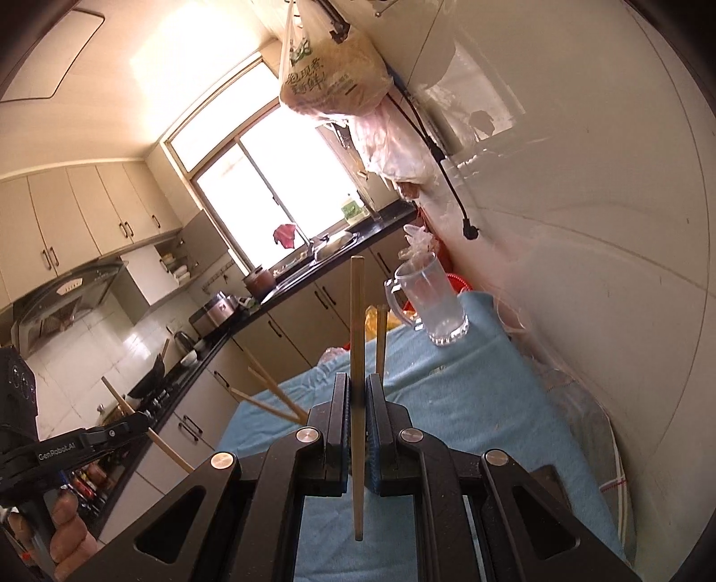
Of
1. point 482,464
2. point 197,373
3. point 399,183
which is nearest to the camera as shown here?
point 482,464

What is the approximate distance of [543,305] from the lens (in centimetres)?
42.8

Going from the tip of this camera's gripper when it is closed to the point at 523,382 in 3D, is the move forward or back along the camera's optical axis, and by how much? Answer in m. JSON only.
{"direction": "forward", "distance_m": 0.173}

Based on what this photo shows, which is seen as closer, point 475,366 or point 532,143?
point 532,143

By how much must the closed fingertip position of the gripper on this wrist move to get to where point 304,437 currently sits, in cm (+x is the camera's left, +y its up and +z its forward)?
(1.6, -0.2, -5.4)

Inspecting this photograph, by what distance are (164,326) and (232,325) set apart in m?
0.68

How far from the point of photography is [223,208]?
6.653ft

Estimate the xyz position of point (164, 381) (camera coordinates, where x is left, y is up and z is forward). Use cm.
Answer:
(114.4, -43.3, 134.7)

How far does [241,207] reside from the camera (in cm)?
202.1

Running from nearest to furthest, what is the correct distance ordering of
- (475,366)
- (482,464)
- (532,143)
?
(482,464), (532,143), (475,366)

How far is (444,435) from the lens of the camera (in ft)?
1.04

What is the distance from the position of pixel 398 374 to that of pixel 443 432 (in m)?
0.17

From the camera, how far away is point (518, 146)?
243 mm

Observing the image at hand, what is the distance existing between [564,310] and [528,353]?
0.34 metres

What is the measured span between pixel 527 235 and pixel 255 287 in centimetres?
188.0

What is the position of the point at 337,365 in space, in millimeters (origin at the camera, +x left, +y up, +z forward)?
(35, -130, 634)

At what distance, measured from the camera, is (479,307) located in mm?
502

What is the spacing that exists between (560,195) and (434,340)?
0.34 metres

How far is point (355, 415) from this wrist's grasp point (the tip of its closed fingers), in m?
0.02

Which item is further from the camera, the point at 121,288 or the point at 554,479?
the point at 121,288

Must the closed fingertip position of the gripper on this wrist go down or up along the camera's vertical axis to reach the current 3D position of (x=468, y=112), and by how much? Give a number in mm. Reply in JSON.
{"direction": "up", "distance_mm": 322}

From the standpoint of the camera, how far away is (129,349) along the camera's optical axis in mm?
1418

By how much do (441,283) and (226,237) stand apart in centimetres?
213.6

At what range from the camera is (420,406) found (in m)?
0.39

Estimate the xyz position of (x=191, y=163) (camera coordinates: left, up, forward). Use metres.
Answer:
(1.413, 1.289, 1.858)

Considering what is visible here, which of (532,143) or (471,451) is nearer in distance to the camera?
(532,143)

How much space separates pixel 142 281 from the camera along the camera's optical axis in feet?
4.79
